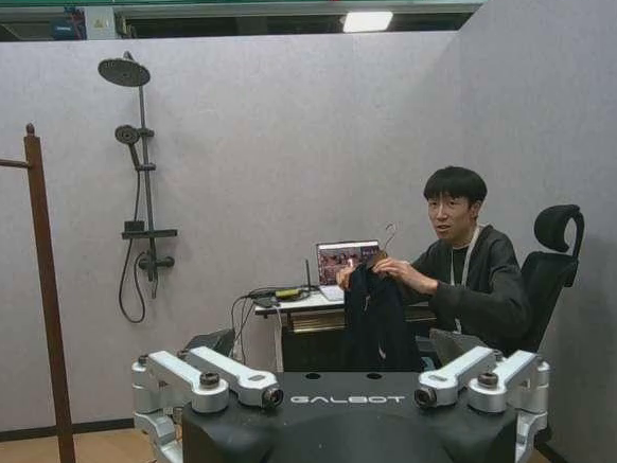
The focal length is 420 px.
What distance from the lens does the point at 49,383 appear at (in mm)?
2287

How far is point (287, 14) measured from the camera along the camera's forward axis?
12.563 feet

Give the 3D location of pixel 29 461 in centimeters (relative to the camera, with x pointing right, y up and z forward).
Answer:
(-141.9, -117.0, 208.2)

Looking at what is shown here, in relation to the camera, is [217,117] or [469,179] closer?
[469,179]

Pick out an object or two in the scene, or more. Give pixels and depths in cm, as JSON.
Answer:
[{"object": "black coat", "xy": [376, 314], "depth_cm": 130.8}]

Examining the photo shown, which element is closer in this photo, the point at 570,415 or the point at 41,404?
the point at 570,415

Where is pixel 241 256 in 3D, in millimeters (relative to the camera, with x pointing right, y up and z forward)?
(-380, -146, 2359)

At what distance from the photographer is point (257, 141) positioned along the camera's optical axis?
2348 mm

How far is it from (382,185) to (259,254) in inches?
31.91

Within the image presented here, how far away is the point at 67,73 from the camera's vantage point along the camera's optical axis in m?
2.264

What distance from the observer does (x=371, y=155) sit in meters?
2.396

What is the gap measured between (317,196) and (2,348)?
6.363 ft

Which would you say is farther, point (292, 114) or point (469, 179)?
point (292, 114)

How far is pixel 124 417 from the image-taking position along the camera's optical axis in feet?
7.662

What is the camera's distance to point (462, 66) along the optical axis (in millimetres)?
2383

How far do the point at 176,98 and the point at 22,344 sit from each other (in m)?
1.614

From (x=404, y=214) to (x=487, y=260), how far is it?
1.066 meters

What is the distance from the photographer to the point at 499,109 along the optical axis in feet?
6.644
